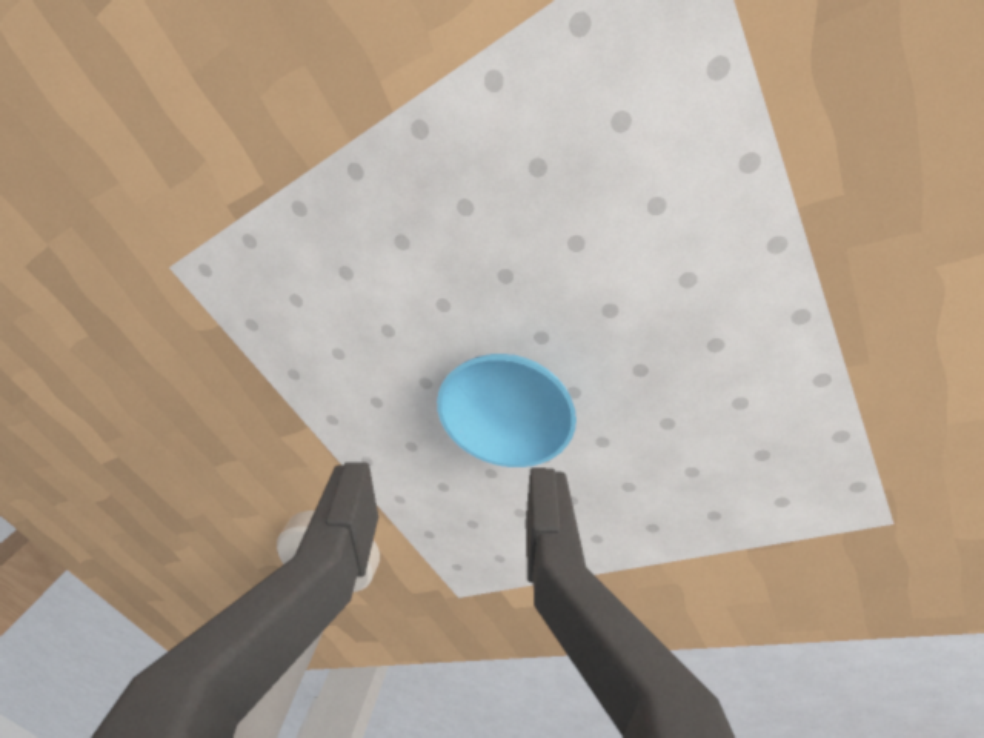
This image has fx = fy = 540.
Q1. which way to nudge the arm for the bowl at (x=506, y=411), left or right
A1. right

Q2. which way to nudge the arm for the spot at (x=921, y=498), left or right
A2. right

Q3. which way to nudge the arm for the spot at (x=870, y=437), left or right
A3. right

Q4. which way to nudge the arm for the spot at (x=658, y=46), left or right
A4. right

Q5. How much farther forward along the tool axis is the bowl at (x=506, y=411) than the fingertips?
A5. 7.2 in

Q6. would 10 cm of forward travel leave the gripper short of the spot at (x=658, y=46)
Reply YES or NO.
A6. YES

